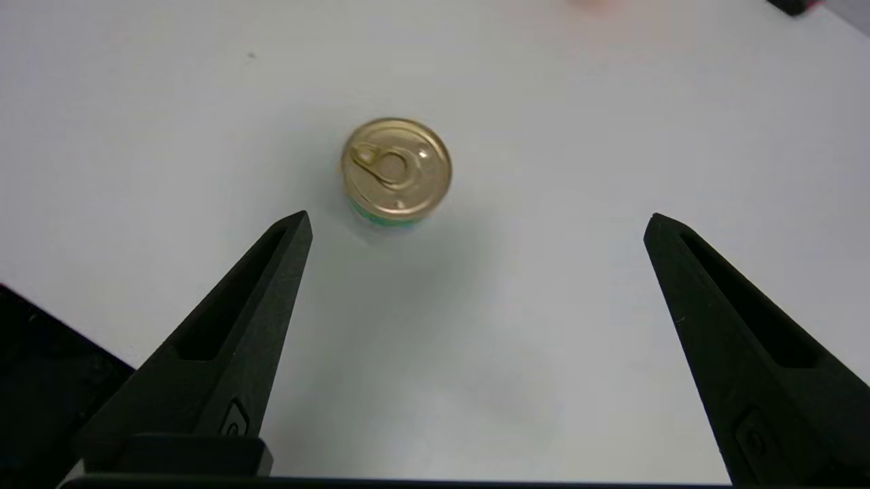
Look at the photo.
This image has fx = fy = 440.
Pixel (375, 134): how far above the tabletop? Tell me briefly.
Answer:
Its height is 36 mm.
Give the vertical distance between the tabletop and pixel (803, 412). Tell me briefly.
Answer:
Its height is 220 mm.
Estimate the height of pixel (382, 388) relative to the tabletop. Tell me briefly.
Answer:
It's 0 mm up.
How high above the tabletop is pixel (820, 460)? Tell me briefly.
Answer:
It's 221 mm up.
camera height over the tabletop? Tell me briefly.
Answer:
It's 277 mm up.
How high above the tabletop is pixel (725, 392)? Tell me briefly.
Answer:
It's 202 mm up.
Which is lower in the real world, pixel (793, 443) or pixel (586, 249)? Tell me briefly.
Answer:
Pixel (586, 249) is lower.
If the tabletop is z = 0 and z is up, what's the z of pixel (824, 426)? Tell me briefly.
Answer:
Its height is 222 mm.
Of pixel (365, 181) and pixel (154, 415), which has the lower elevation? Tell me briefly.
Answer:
Pixel (365, 181) is lower.
